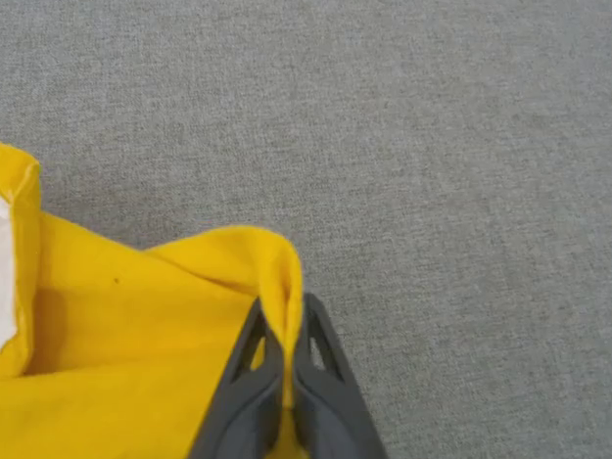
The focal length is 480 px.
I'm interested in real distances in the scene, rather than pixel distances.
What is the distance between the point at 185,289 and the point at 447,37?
202 millimetres

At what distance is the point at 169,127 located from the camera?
0.662 feet

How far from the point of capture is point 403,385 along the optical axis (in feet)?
0.550

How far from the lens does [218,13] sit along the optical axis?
239 mm

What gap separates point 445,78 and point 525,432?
0.159 meters

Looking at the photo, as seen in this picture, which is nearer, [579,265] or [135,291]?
[135,291]

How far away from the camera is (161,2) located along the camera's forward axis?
23.9 cm

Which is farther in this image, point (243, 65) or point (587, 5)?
point (587, 5)

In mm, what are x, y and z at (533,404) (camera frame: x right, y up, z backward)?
(80, -62, -171)

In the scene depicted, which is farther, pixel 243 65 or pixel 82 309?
pixel 243 65

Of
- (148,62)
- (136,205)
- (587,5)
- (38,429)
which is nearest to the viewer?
(38,429)

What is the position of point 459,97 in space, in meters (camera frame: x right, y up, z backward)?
(0.072, 0.062, -0.232)

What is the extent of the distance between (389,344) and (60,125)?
0.516 feet

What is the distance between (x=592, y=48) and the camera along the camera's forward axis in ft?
0.876

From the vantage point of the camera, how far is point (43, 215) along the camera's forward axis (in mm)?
128

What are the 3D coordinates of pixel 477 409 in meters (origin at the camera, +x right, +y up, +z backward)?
(0.059, -0.062, -0.167)

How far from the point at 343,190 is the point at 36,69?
0.476 feet

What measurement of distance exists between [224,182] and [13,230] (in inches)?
3.39

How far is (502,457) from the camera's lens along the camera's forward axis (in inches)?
6.40

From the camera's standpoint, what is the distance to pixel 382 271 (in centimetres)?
18.4

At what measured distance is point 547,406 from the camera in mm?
171

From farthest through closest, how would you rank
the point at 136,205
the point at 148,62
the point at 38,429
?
the point at 148,62 → the point at 136,205 → the point at 38,429

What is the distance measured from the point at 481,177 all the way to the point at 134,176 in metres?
0.144
